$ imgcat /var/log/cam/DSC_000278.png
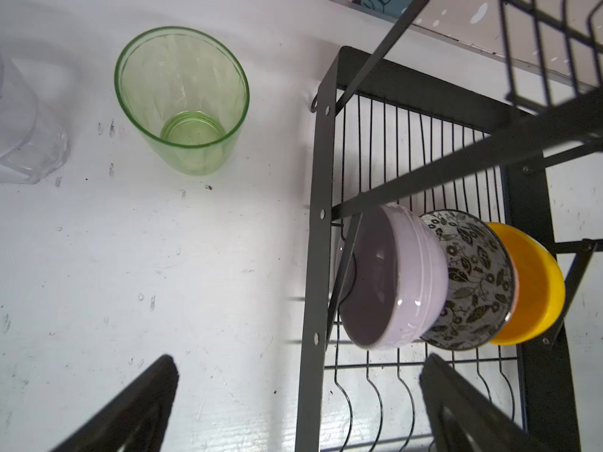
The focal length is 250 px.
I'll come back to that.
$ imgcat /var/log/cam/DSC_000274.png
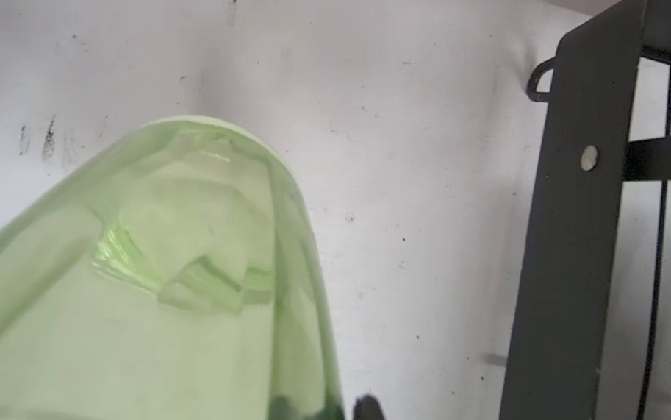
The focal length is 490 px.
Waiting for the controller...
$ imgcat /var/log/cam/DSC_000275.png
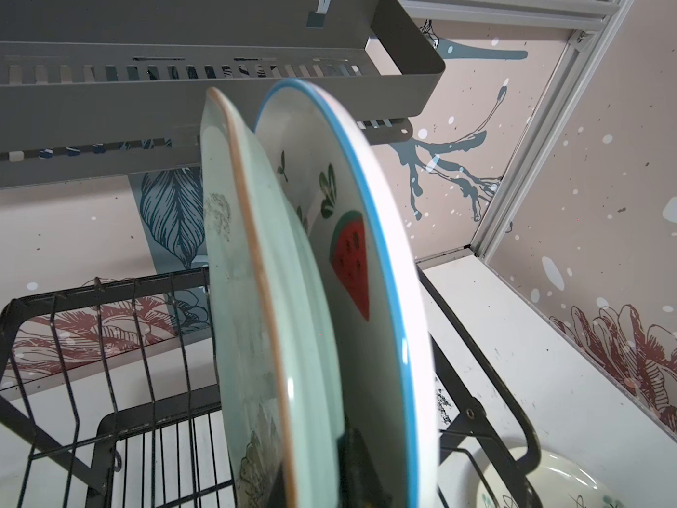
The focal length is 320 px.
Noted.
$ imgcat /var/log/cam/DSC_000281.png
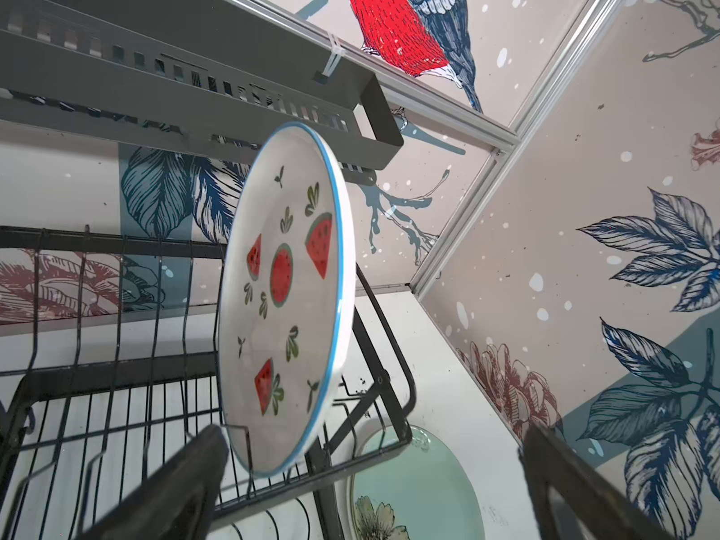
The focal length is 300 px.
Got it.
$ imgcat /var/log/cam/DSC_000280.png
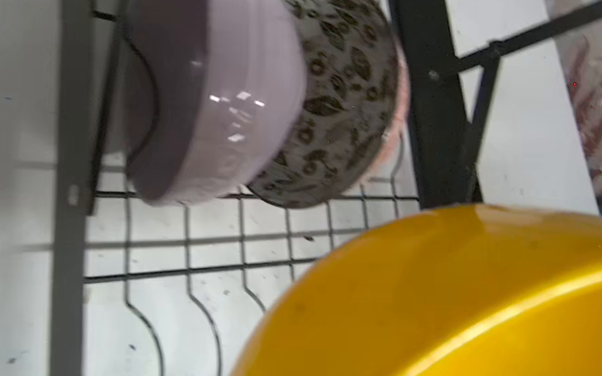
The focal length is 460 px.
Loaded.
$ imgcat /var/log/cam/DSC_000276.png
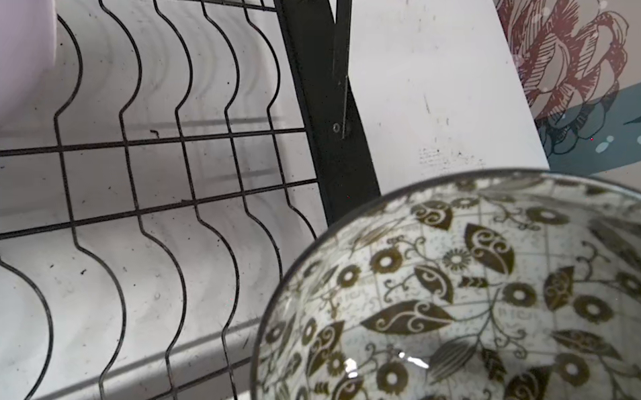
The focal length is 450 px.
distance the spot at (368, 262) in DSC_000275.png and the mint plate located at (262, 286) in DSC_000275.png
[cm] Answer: 2.9 cm.
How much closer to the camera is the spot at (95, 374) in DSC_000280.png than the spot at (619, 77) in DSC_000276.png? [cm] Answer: 41.5 cm.
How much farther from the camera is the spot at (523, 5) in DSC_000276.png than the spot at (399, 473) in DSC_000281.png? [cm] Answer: 23.8 cm.
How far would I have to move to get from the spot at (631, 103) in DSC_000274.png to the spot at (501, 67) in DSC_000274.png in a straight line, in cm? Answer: 7.8 cm.
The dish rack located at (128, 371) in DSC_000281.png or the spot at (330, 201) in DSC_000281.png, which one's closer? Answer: The spot at (330, 201) in DSC_000281.png.
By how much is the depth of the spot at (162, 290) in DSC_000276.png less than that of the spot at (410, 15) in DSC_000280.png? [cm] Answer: 14.3 cm.
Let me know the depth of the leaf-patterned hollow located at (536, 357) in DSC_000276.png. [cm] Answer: 16.1 cm.
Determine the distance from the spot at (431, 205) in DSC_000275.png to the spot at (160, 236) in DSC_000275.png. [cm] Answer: 46.5 cm.
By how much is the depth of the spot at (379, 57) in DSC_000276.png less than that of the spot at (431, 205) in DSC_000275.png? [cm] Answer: 17.6 cm.
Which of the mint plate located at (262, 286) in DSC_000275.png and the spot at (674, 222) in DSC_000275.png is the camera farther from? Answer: The spot at (674, 222) in DSC_000275.png.
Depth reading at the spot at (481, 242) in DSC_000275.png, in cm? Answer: 75.9 cm.
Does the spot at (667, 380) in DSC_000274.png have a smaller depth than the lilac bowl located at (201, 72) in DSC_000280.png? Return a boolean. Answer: False
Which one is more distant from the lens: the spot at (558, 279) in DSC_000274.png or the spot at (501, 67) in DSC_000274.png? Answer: The spot at (501, 67) in DSC_000274.png.
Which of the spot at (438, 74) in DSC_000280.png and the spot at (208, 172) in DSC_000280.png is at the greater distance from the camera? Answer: The spot at (438, 74) in DSC_000280.png.
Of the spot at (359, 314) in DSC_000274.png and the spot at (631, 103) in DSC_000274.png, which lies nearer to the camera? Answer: The spot at (631, 103) in DSC_000274.png.
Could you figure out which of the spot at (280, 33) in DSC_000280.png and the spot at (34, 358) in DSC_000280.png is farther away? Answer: The spot at (34, 358) in DSC_000280.png.
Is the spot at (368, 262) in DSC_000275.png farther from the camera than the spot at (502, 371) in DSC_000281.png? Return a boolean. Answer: False
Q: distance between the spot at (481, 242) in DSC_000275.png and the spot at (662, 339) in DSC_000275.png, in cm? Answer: 32.8 cm.
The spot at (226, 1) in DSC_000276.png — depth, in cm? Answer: 31.2 cm.
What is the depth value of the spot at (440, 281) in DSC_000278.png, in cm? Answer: 17.5 cm.
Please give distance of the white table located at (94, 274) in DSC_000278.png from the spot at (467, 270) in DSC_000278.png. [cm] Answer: 34.6 cm.
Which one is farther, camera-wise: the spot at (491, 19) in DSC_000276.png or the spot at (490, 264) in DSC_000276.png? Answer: The spot at (491, 19) in DSC_000276.png.
